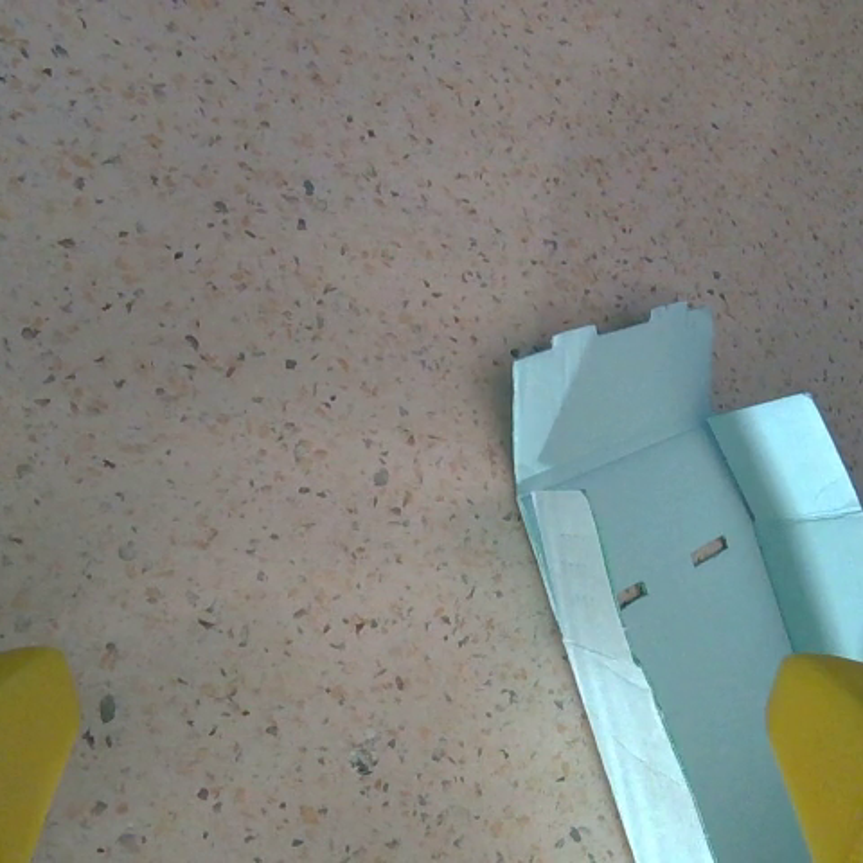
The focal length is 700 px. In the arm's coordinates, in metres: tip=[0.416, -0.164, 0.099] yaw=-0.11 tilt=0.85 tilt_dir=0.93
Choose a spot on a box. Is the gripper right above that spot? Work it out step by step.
Box: at (680, 540)
Spot straight below the gripper: (239, 646)
Offset right in the image: about 0.151 m
Offset up in the image: about 0.032 m
Image right, in the arm's axes = (cos(yaw), sin(yaw)) = (cos(-0.11), sin(-0.11)) = (0.994, -0.110)
Image up, in the arm's axes = (-sin(yaw), cos(yaw)) = (0.110, 0.994)
Move = offset right * image right + offset up * image up = 0.151 * (0.994, -0.110) + 0.032 * (0.110, 0.994) = (0.154, 0.015) m
Goal = tip + move = (0.416, -0.164) + (0.154, 0.015) = (0.570, -0.149) m
Distance to move = sqrt(0.154^2 + 0.015^2) = 0.155 m
Lined up (within 0.02 m)? 0.155 >= 0.02, so no
